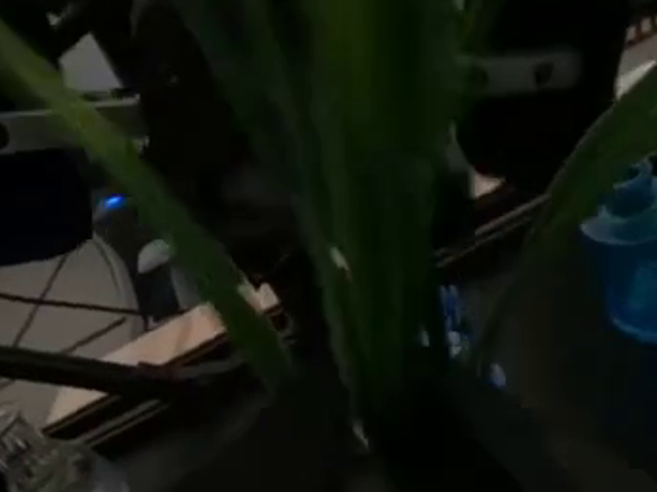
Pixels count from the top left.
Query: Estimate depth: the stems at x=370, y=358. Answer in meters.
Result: 0.094 m
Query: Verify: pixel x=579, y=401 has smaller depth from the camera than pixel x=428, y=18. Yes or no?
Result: No
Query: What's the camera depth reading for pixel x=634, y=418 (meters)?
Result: 0.346 m
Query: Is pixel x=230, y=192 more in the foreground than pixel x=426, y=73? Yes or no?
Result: No
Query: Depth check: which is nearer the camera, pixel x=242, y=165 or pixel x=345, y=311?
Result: Pixel x=345, y=311
